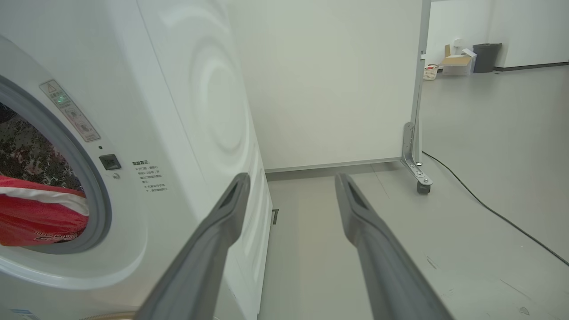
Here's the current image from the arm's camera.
depth at the spot at (119, 271) (cm)	40.1
the spot at (440, 244) vs the spot at (184, 61) depth delta (cm)	34.2
depth at the spot at (415, 115) (cm)	88.5
viewer distance to the spot at (230, 219) (cm)	8.3
distance between the spot at (415, 115) and the spot at (440, 244) (cm)	51.4
farther of the spot at (127, 171) and the spot at (143, 14)	spot at (127, 171)
true distance the spot at (127, 171) to the spot at (119, 271) (cm)	23.8
